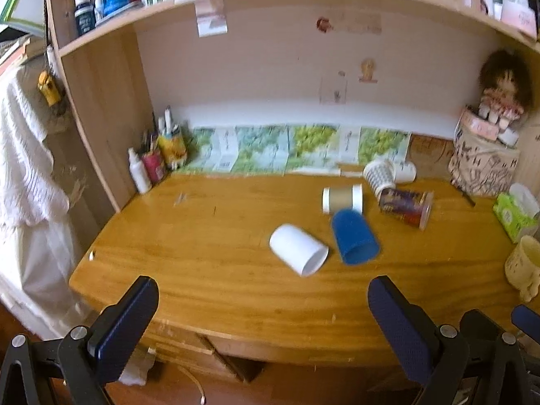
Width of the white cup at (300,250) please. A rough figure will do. Approx. 6 cm.
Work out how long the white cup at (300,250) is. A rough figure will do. Approx. 11 cm.
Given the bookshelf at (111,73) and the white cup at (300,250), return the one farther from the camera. The bookshelf.
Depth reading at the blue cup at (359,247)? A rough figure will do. Approx. 44 cm.
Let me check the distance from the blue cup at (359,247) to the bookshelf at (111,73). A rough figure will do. Approx. 73 cm.
